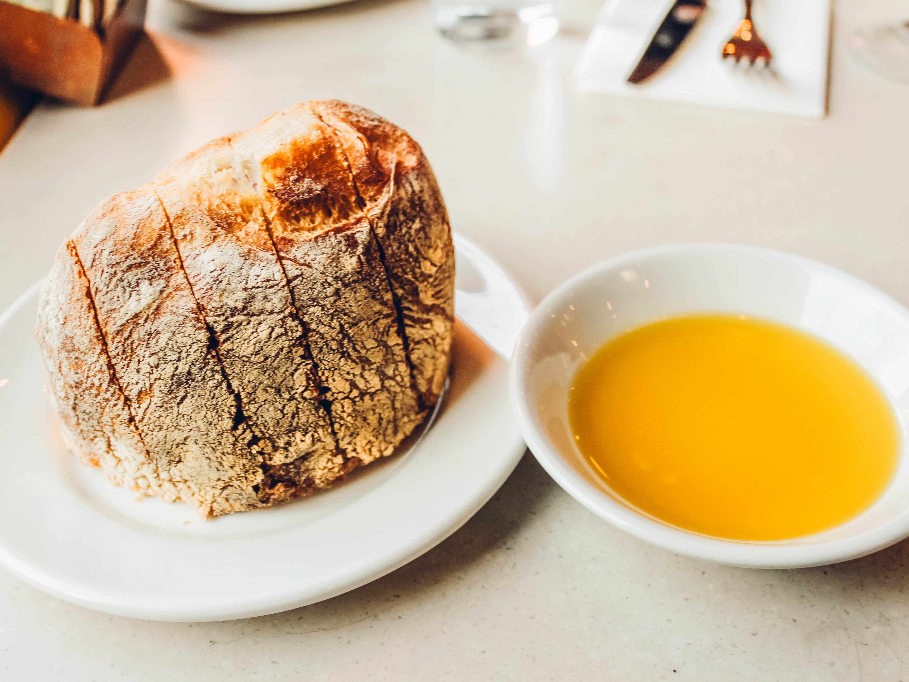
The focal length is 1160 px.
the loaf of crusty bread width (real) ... 132 millimetres
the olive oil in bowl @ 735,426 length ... 99 millimetres
